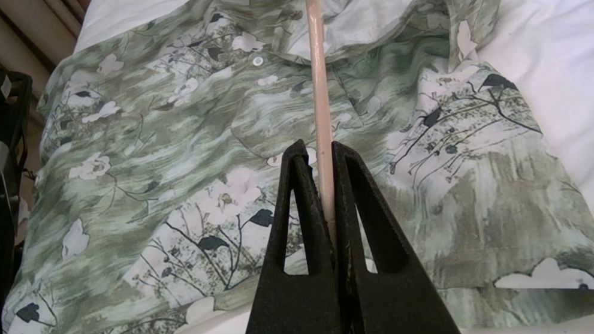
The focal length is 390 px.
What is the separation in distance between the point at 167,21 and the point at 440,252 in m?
0.53

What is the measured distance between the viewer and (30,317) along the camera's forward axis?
0.31 metres

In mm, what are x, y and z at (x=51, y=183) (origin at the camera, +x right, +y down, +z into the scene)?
(-271, 19, 420)

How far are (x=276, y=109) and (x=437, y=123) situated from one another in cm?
15.4

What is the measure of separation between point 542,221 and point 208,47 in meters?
0.42

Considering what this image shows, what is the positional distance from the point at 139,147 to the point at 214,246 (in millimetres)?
179

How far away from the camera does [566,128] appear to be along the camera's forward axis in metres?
0.27

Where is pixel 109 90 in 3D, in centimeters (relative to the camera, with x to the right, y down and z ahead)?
(-25.9, -10.5, 52.8)

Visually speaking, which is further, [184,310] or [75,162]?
[75,162]

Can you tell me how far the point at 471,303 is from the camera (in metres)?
0.21

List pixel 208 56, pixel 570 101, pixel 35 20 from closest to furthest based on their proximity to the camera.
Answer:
pixel 570 101 < pixel 208 56 < pixel 35 20

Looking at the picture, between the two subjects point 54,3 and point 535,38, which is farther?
point 54,3

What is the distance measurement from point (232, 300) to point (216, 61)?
310mm

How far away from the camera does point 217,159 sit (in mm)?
363

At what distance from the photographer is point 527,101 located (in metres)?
0.29

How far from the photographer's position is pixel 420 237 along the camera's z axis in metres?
0.25

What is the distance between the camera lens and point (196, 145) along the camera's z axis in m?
0.39

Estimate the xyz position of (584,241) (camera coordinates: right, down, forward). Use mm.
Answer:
(149, 39, 199)

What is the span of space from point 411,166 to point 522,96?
0.350ft

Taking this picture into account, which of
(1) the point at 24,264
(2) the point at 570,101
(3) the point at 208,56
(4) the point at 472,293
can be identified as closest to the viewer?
(4) the point at 472,293

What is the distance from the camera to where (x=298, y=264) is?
0.28 metres

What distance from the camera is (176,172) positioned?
0.38 m
